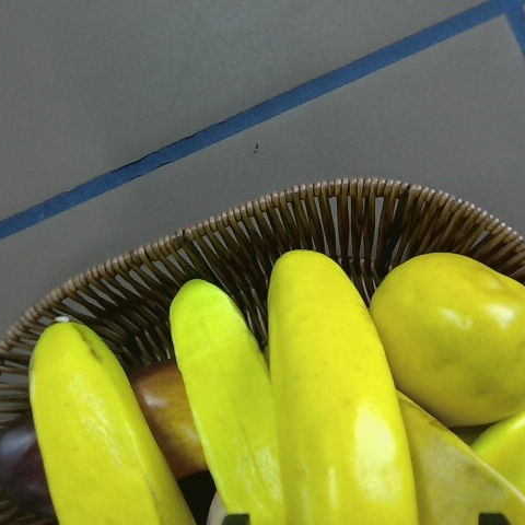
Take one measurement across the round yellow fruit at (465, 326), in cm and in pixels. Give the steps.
Actual size ~ 6.6 cm
Opposite edges: (413, 398), (504, 275)
Apparent size = sqrt((504 - 413)**2 + (398 - 275)**2) = 153 px
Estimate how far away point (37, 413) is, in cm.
19.3
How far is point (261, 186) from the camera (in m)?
0.281
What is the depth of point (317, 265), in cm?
21.5
